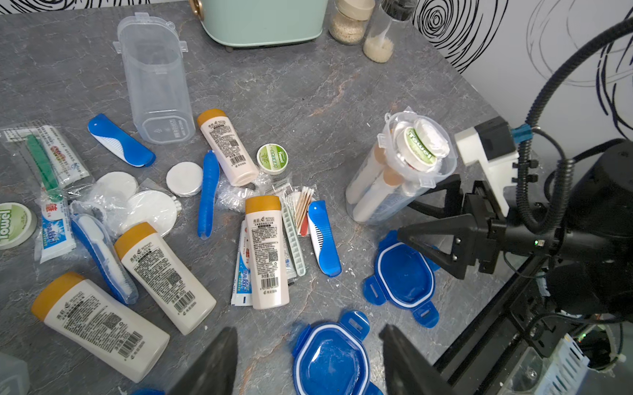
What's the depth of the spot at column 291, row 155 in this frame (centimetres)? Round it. 38
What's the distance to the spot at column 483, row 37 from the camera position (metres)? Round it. 0.59
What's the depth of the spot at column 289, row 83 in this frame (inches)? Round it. 18
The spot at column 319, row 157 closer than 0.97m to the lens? Yes.
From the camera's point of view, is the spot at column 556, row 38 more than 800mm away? No.
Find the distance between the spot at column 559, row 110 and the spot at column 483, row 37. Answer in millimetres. 226
